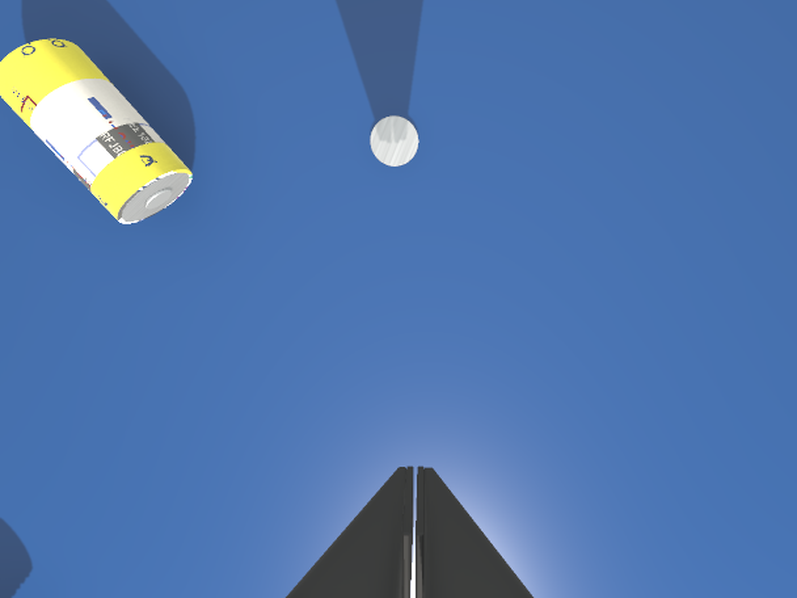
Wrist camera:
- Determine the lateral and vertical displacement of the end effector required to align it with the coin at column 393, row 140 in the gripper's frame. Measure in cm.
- 1.0 centimetres to the left and 11.5 centimetres up to line up with the coin at column 393, row 140.
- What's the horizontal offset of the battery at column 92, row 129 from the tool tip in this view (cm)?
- 11.5 centimetres to the left, approximately.
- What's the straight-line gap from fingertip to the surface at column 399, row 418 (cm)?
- 8.4 centimetres, roughly.
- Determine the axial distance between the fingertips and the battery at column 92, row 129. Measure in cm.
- Something like 3.9 centimetres.
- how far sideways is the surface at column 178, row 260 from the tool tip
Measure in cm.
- 10.6 centimetres to the left to line up with the surface at column 178, row 260.
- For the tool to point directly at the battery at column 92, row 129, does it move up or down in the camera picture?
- Up.
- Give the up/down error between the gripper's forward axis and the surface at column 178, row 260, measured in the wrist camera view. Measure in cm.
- 6.4 centimetres up in the wrist view.
